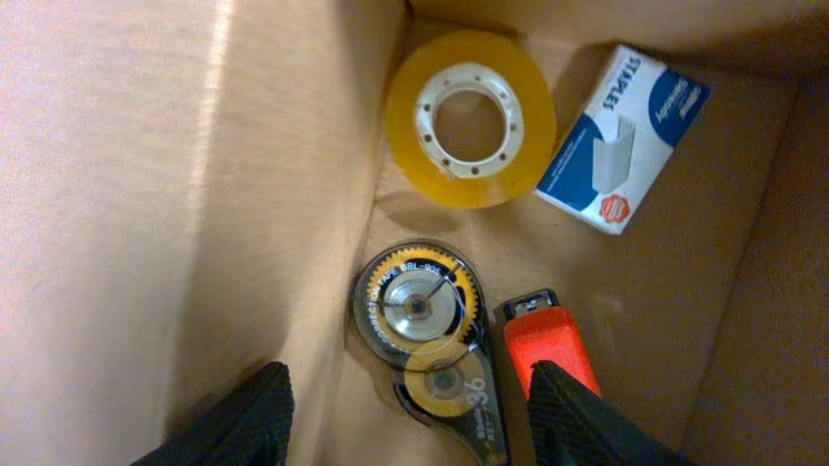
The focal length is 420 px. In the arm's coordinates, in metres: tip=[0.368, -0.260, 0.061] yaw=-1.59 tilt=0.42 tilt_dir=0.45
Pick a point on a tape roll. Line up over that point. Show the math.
Tape roll: pixel (473, 64)
Spot straight below the gripper: (445, 312)
Error right in the picture ≈ 0.009 m
Error up in the picture ≈ 0.084 m
Picture right, in the arm's axes = (cos(yaw), sin(yaw)) = (cos(-1.59), sin(-1.59)) = (-0.019, -1.000)
Picture up, in the arm's axes = (-sin(yaw), cos(yaw)) = (1.000, -0.019)
Move = error right × picture right + error up × picture up = 0.009 × (-0.019, -1.000) + 0.084 × (1.000, -0.019) = (0.084, -0.011) m
Target = tip + move = (0.368, -0.260) + (0.084, -0.011) = (0.452, -0.271) m
Length of the move = √(0.084² + (-0.011)²) = 0.085 m
Already lined up (within 0.02 m)? 0.085 ≥ 0.02, so no
